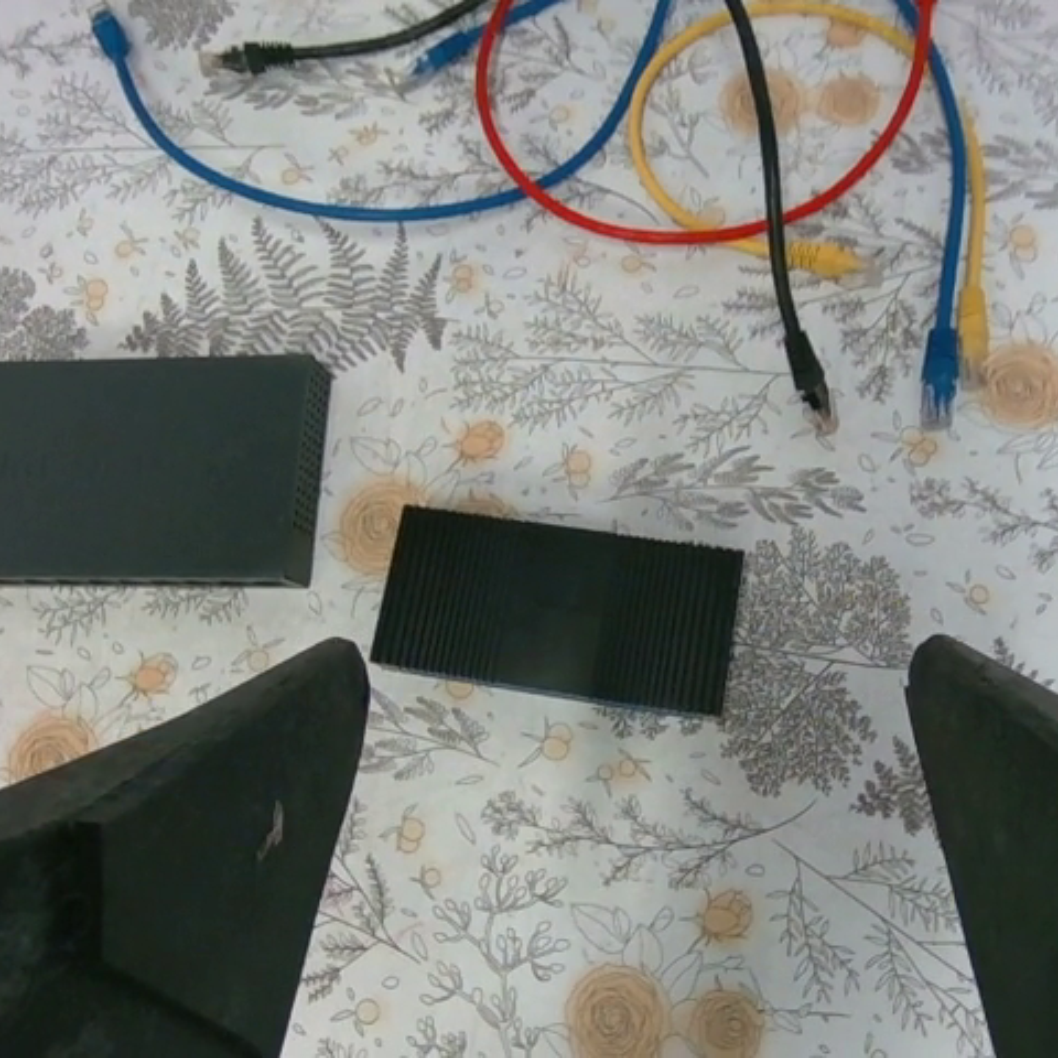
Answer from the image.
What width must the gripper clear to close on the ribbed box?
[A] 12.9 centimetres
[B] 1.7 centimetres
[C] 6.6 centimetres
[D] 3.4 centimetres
C
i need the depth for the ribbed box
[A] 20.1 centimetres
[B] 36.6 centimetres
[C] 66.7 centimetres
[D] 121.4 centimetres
B
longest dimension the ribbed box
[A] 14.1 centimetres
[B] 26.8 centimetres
A
